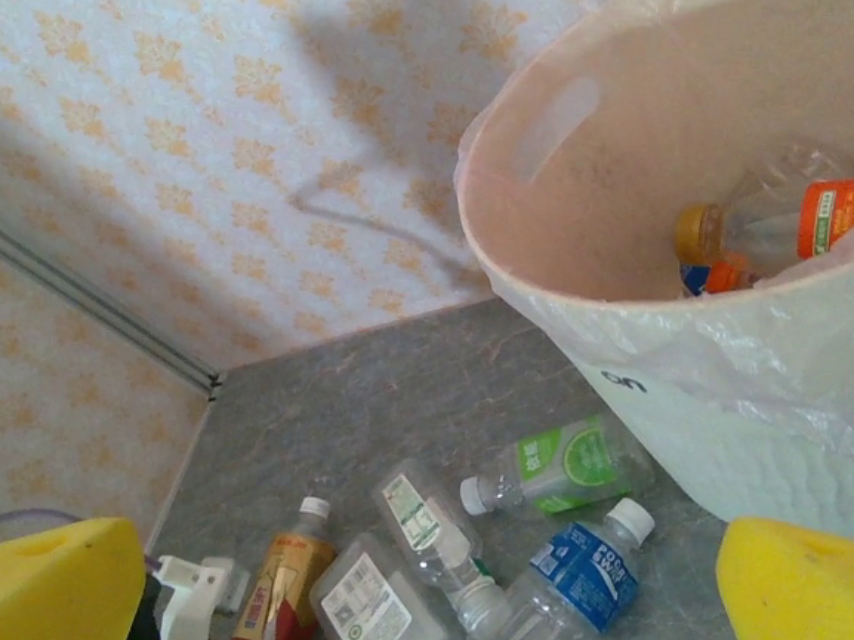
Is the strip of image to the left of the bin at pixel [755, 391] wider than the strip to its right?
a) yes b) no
a
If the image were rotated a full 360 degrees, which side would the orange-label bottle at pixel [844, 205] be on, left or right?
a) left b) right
b
